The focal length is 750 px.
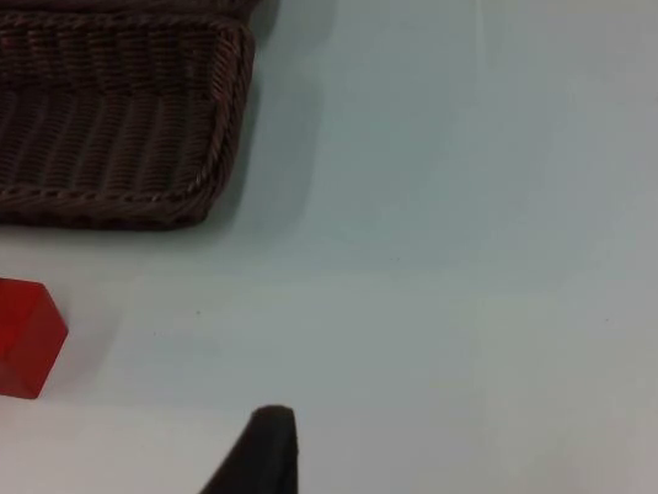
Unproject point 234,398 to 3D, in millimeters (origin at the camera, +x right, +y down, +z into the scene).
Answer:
(-54, 87, 428)

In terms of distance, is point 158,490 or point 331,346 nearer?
point 158,490

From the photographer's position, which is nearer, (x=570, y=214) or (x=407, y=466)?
(x=407, y=466)

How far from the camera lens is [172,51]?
0.568 m

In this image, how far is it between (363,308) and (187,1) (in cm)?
27.9

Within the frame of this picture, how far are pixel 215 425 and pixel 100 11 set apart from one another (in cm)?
33.3

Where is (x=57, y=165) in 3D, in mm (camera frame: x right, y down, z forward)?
(-193, -58, 536)

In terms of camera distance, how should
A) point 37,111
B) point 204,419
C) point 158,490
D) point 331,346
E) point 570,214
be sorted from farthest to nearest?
point 37,111 > point 570,214 > point 331,346 > point 204,419 > point 158,490

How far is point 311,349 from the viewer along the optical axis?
447mm

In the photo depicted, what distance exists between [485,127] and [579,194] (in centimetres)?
9.1

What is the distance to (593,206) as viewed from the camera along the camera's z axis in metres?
0.515

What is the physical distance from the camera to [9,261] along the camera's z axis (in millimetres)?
497

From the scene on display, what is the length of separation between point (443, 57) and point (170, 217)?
0.945ft

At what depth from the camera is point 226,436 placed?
41.3 cm

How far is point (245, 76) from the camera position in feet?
1.695

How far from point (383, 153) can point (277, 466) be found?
0.472m

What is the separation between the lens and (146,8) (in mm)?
568

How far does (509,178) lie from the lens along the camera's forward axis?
53.4 centimetres

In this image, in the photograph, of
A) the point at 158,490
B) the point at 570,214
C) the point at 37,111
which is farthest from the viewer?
the point at 37,111

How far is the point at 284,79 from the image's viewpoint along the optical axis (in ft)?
2.014

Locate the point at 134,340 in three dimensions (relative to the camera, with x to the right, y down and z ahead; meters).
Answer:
(-0.118, 0.057, 0.455)

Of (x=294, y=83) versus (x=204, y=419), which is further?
(x=294, y=83)

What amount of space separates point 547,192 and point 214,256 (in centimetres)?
23.4
